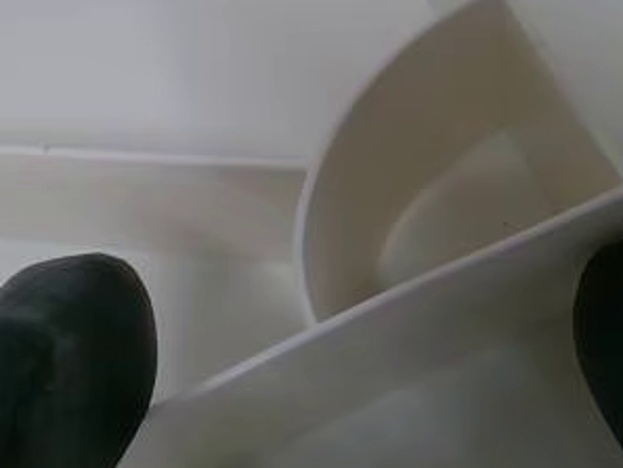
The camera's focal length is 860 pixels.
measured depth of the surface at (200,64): 5.7 inches
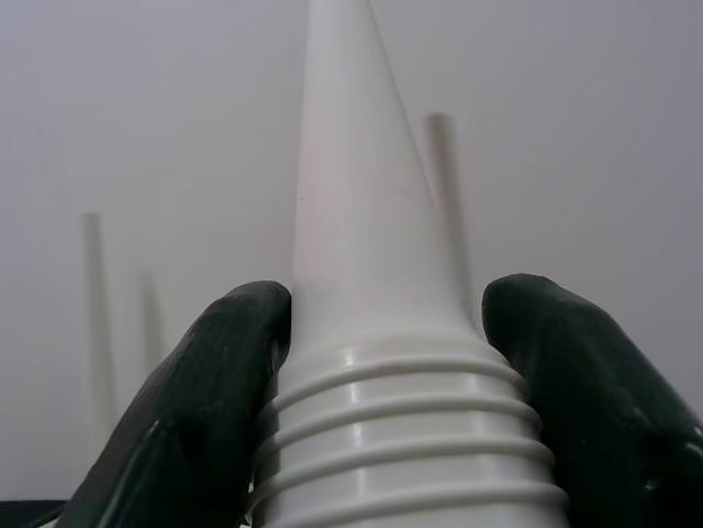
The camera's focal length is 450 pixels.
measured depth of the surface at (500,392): 2.7 inches
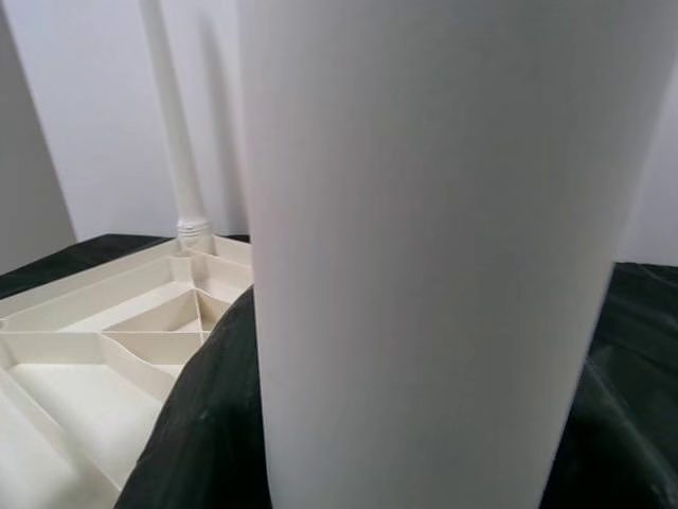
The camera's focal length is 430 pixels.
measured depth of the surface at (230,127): 24.6 inches
